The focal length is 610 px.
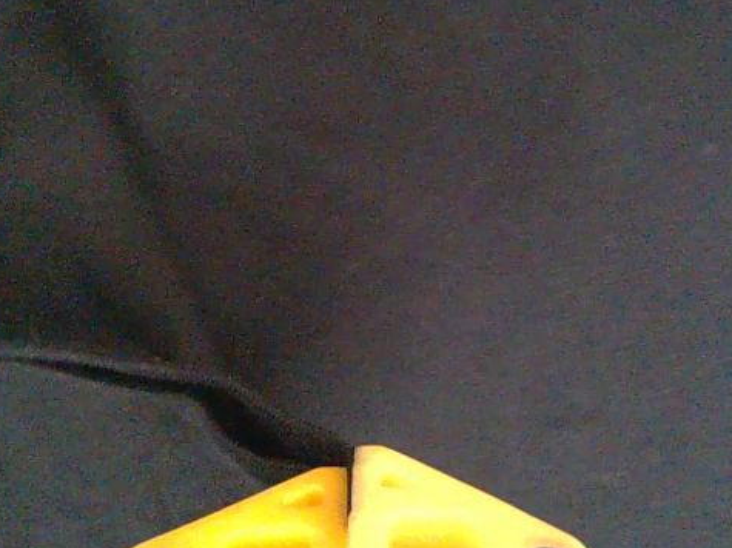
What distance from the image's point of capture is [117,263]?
0.135m

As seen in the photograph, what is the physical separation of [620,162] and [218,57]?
0.091 m

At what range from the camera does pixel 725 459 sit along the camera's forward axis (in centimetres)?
16.8

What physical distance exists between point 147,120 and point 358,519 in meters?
0.093

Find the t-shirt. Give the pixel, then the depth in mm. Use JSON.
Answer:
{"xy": [473, 167], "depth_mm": 135}

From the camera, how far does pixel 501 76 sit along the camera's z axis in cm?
12.9

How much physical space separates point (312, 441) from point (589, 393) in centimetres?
7.2

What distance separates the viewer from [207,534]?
0.225 ft

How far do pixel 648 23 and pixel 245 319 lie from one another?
109mm

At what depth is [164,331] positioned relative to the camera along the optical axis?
141 millimetres

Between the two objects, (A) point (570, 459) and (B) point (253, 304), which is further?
(A) point (570, 459)

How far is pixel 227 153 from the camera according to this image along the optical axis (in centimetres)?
12.9

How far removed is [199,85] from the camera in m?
0.124

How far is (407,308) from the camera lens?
14.5 centimetres

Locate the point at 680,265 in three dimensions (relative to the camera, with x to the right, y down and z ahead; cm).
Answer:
(7.5, -0.2, 14.7)

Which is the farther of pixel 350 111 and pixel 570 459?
pixel 570 459

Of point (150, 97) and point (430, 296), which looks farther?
point (430, 296)

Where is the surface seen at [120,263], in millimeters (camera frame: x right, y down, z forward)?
(-56, -2, 135)
